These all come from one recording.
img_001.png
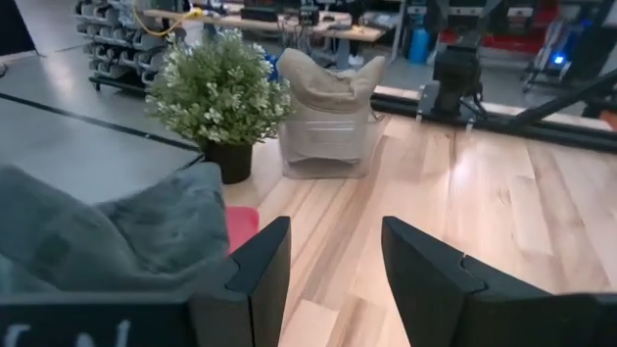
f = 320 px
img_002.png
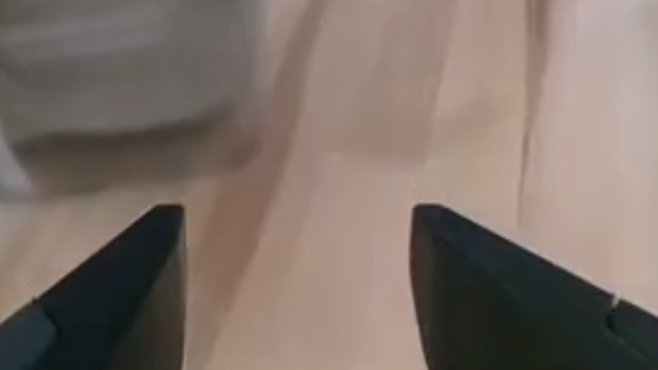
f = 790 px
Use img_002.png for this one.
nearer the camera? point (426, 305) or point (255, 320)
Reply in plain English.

Point (426, 305), I think.

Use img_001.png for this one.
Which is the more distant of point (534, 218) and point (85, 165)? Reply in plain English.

Point (85, 165) is deeper.

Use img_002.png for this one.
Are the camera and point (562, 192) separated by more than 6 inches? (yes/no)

Yes

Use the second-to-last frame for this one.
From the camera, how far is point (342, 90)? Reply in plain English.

Close to 20.7 inches.

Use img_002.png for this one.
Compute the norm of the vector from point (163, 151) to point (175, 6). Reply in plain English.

The distance is about 3.5 inches.

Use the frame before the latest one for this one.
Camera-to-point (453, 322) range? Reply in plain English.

Roughly 2.5 inches.

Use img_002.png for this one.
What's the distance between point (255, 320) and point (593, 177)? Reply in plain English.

Best guess: 7.1 inches.

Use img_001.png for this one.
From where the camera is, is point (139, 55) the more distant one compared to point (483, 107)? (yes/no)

Yes

